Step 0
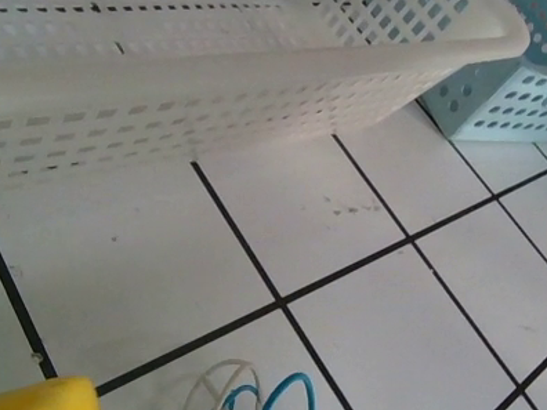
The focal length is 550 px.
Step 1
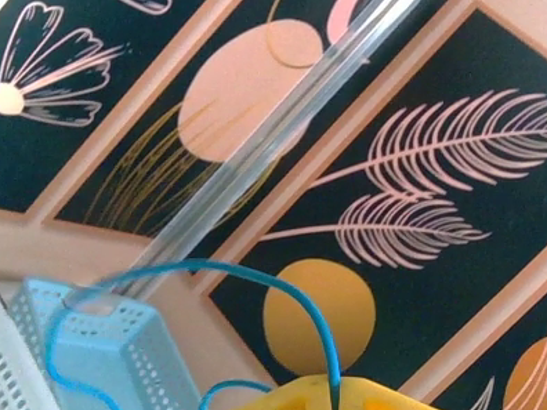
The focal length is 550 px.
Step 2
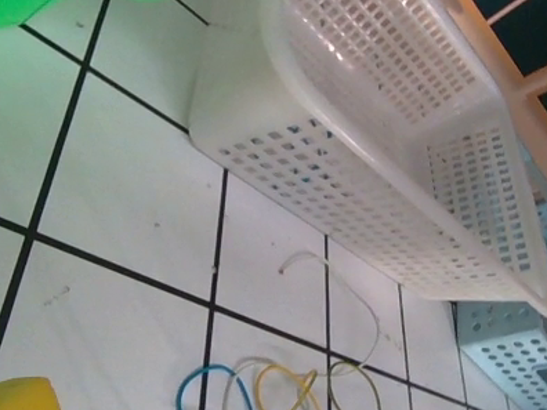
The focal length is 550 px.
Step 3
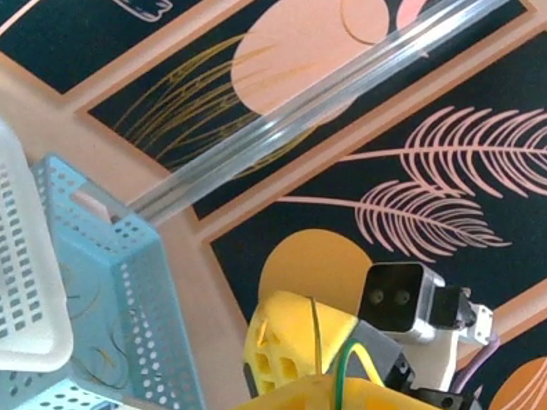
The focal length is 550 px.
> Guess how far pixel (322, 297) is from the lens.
78.4 cm
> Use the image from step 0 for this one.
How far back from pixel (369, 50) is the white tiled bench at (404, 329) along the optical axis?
6.8 cm
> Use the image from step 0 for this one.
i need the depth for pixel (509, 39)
27.2 cm
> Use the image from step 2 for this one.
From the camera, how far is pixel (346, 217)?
35.2 cm
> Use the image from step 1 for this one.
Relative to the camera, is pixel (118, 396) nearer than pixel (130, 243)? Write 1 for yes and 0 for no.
1
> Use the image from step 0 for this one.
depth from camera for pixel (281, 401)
22.7 cm
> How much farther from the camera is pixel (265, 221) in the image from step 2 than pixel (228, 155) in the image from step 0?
6.1 cm
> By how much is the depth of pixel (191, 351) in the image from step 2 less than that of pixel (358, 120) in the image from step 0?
5.0 cm
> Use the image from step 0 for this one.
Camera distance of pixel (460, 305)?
30.0 cm
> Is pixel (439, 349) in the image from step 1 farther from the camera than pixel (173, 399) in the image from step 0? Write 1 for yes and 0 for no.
1
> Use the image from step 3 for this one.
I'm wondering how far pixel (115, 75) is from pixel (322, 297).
40.5 cm
